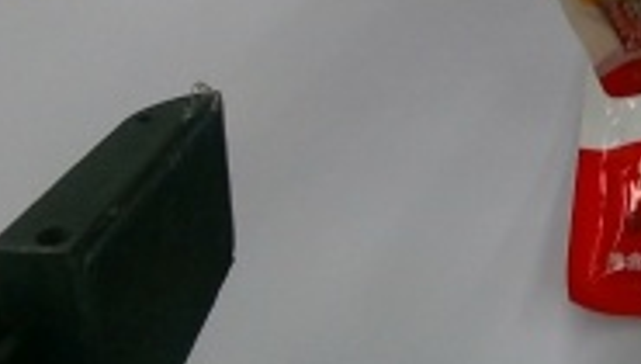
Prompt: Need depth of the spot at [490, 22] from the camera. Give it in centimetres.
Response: 32.2 centimetres.

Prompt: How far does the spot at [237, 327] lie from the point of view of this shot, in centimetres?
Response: 28.6 centimetres.

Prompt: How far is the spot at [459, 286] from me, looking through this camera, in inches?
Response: 10.6 inches.

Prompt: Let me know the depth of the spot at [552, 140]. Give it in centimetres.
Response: 28.5 centimetres.

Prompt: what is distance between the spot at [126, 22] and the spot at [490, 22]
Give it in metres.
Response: 0.184 metres.

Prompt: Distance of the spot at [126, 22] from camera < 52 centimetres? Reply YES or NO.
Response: YES.

